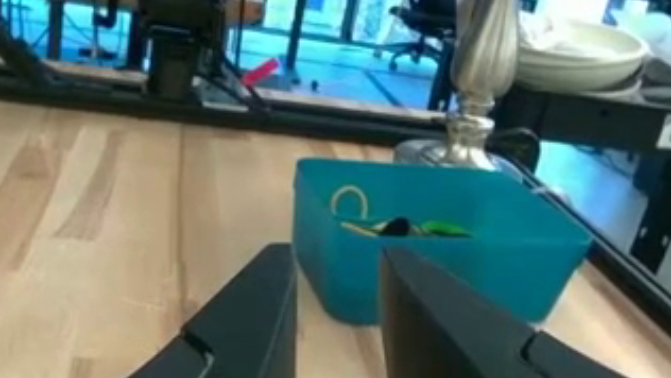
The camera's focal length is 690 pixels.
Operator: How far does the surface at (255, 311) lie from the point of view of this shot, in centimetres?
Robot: Looks like 8.0 cm.
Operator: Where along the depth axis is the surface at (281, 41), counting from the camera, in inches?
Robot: Somewhere near 185.8 in.
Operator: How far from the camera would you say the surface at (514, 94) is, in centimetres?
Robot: I'd estimate 133.3 cm.
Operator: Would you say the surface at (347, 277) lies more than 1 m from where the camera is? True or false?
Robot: False
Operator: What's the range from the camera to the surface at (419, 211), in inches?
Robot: 22.0 in.
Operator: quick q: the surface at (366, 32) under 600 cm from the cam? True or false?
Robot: True
